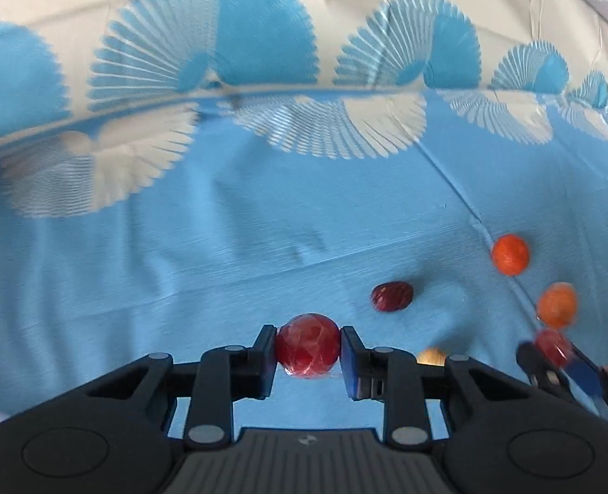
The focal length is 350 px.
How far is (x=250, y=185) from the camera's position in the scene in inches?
12.30

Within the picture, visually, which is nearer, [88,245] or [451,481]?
[451,481]

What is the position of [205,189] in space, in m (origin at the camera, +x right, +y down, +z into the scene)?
(-0.090, -0.053, 0.307)

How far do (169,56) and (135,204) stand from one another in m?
0.17

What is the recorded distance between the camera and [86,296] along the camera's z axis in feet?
0.76

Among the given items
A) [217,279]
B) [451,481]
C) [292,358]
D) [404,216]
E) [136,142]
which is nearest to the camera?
[451,481]

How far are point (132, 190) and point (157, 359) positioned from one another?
25.8 cm

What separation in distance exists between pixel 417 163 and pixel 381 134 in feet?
0.19

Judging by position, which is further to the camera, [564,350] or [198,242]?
[198,242]

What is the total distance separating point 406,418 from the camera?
0.07 metres

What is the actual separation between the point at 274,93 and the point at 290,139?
86 mm

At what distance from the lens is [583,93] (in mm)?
573

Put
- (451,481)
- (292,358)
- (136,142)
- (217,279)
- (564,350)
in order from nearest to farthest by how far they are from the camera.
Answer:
(451,481), (292,358), (564,350), (217,279), (136,142)

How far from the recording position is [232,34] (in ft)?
1.09

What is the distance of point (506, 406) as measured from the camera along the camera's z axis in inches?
2.47

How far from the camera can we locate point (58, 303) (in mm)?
224

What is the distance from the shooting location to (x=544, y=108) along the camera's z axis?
1.652 ft

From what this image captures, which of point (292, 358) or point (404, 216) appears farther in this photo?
point (404, 216)

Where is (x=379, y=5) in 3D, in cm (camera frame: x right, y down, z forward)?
(9.5, -31.2, 36.1)

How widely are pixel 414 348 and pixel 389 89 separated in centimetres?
37.0

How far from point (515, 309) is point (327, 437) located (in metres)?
0.26

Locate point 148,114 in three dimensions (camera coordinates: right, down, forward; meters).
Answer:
(-0.180, -0.153, 0.353)

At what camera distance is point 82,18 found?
9.95 inches
